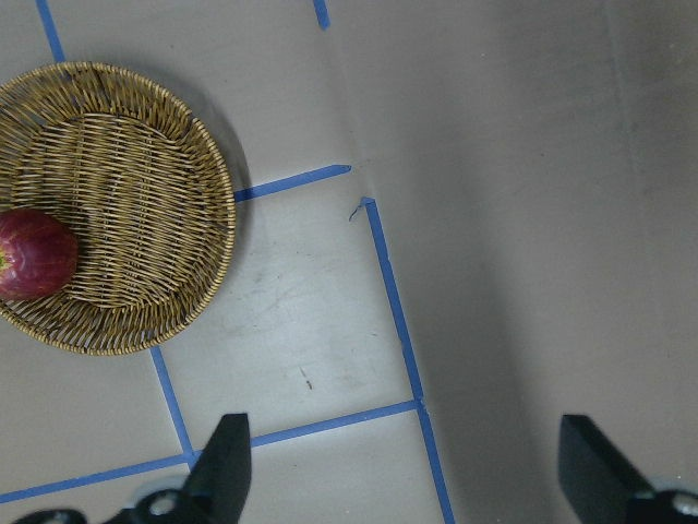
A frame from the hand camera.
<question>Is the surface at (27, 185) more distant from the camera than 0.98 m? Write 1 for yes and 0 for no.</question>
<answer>0</answer>
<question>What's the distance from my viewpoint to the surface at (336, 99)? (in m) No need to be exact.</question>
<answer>0.45 m</answer>
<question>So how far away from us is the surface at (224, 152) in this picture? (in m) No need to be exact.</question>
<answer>0.46 m</answer>
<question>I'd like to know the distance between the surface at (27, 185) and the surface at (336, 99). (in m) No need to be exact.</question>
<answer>0.29 m</answer>
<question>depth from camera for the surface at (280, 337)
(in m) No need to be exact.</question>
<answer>0.49 m</answer>
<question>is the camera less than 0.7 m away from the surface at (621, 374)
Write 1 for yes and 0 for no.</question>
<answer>1</answer>
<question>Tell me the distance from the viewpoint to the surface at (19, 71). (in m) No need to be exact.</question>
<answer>0.45 m</answer>
